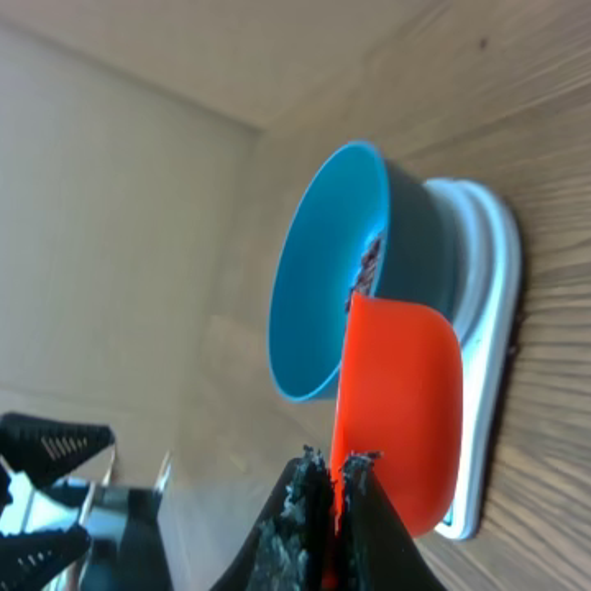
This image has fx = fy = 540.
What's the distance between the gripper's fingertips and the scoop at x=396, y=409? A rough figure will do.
0.03 meters.

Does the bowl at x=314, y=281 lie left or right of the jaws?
Left.

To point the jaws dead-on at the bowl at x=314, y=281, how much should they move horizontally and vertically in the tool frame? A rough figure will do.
Left: 0.03 meters, then down: 0.09 meters.

